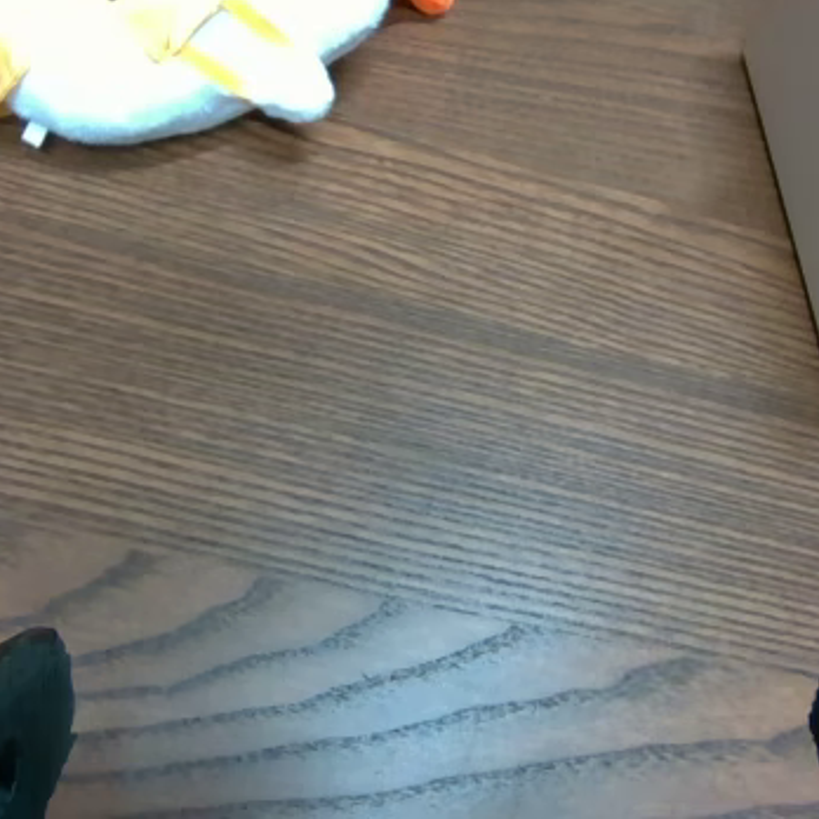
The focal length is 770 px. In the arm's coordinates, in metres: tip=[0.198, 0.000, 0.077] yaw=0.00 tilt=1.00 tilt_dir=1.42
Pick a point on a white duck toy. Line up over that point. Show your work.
White duck toy: at (128, 55)
Where the gripper would land: (354, 741)
Offset right in the image ≈ -0.080 m
Offset up in the image ≈ 0.171 m
Image right, in the arm's axes = (cos(yaw), sin(yaw)) = (cos(0.00), sin(0.00)) = (1.000, 0.000)
Image up, in the arm's axes = (-sin(yaw), cos(yaw)) = (0.000, 1.000)
Move = offset right × image right + offset up × image up = -0.080 × (1.000, 0.000) + 0.171 × (0.000, 1.000) = (-0.080, 0.171) m
Goal = tip + move = (0.198, 0.000) + (-0.080, 0.171) = (0.118, 0.171) m
Distance to move = √((-0.080)² + 0.171²) = 0.189 m
Lined up before the move (within 0.02 m)? 0.189 ≥ 0.02, so no
